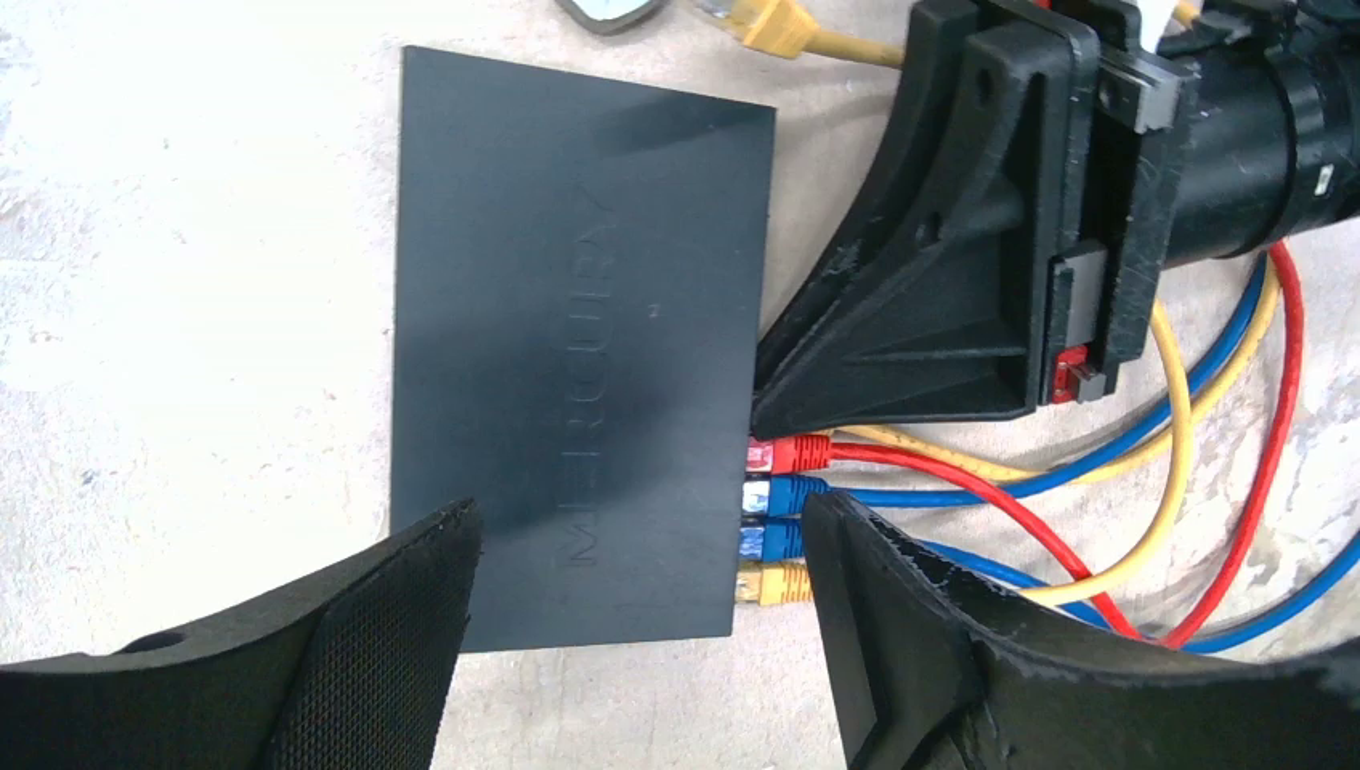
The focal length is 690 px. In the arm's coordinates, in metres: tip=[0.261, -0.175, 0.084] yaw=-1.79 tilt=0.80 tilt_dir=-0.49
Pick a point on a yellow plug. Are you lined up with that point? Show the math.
Yellow plug: at (772, 584)
Spot straight below the gripper: (615, 462)
Error right in the image ≈ 0.053 m
Error up in the image ≈ -0.045 m
Image right, in the arm's axes = (cos(yaw), sin(yaw)) = (cos(-1.79), sin(-1.79)) = (-0.217, -0.976)
Image up, in the arm's axes = (-sin(yaw), cos(yaw)) = (0.976, -0.217)
Move = error right · image right + error up · image up = 0.053 · (-0.217, -0.976) + (-0.045) · (0.976, -0.217) = (-0.055, -0.042) m
Goal = tip + move = (0.261, -0.175) + (-0.055, -0.042) = (0.206, -0.217) m
Distance to move = √((-0.055)² + (-0.042)²) = 0.069 m
Lined up (within 0.02 m)? 0.069 ≥ 0.02, so no
